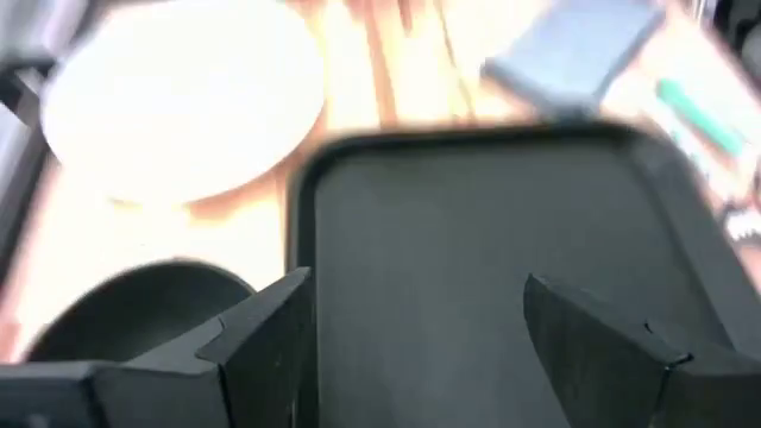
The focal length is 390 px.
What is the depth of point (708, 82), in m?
0.485
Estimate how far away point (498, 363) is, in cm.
30.7
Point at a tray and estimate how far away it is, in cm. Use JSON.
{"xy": [436, 214], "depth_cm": 38.5}
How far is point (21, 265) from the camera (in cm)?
37.6
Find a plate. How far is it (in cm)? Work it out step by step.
Location: (183, 94)
Opposite edges: (42, 101), (322, 101)
Apparent size = 322 - 42 = 280 px
Actual size ≈ 34.3 cm
Distance = focal length · actual size / apparent size = 390 · 34.3 / 280 = 47.8 cm
